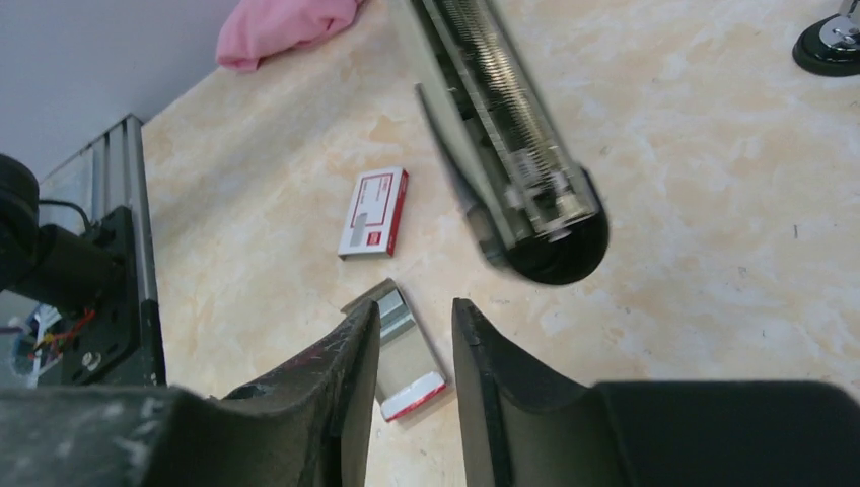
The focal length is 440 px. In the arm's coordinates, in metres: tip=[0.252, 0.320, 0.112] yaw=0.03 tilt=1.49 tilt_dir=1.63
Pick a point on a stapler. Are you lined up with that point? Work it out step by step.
Stapler: at (523, 187)
Going straight down, the gripper lands at: (493, 391)
Gap right in the image ≈ 0.045 m
Gap up in the image ≈ -0.002 m
Image right, in the arm's axes = (cos(yaw), sin(yaw)) = (cos(0.03), sin(0.03)) = (1.000, 0.030)
Image up, in the arm's axes = (-sin(yaw), cos(yaw)) = (-0.030, 1.000)
Move = gap right * image right + gap up * image up = 0.045 * (1.000, 0.030) + (-0.002) * (-0.030, 1.000) = (0.045, -0.001) m
New position = tip + move = (0.252, 0.320) + (0.045, -0.001) = (0.297, 0.319) m
Distance to move = sqrt(0.045^2 + (-0.001)^2) = 0.045 m
Lined up (within 0.02 m)? 0.045 >= 0.02, so no
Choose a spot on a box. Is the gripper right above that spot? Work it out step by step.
Box: at (368, 238)
Going straight down, the gripper lands at: (493, 391)
Gap right in the image ≈ -0.073 m
Gap up in the image ≈ 0.106 m
Image right, in the arm's axes = (cos(yaw), sin(yaw)) = (cos(0.03), sin(0.03)) = (1.000, 0.030)
Image up, in the arm's axes = (-sin(yaw), cos(yaw)) = (-0.030, 1.000)
Move = gap right * image right + gap up * image up = -0.073 * (1.000, 0.030) + 0.106 * (-0.030, 1.000) = (-0.076, 0.104) m
New position = tip + move = (0.252, 0.320) + (-0.076, 0.104) = (0.176, 0.424) m
Distance to move = sqrt((-0.076)^2 + 0.104^2) = 0.129 m
Lined up (within 0.02 m)? 0.129 >= 0.02, so no
